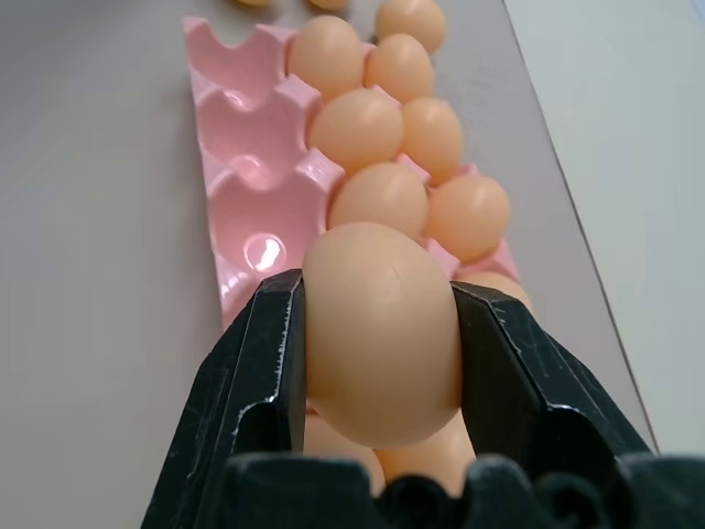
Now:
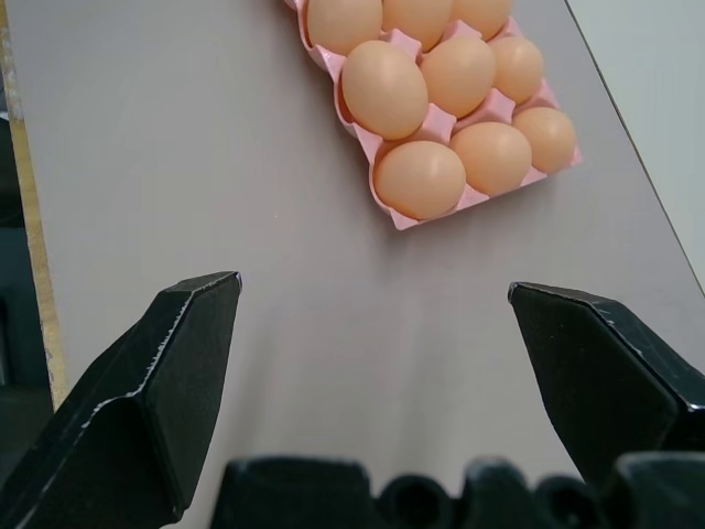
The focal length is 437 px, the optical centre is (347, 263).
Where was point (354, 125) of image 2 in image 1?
hidden
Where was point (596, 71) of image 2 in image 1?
[610, 309]
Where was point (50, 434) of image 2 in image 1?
on the gripper
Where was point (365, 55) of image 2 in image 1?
hidden
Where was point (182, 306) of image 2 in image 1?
on the gripper
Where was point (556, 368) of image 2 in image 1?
on the gripper
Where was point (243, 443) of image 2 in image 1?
out of view
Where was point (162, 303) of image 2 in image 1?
on the gripper
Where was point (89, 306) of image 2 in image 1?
out of view
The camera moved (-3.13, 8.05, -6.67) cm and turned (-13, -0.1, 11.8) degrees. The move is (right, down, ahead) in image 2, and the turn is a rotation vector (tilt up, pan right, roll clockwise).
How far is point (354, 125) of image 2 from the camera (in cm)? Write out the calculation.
In image 1: hidden, so can't triangulate
Estimated depth ≈ 21.1 cm
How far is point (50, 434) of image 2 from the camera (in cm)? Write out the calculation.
In image 1: it moves with the camera, so can't triangulate
Estimated depth ≈ 5.2 cm
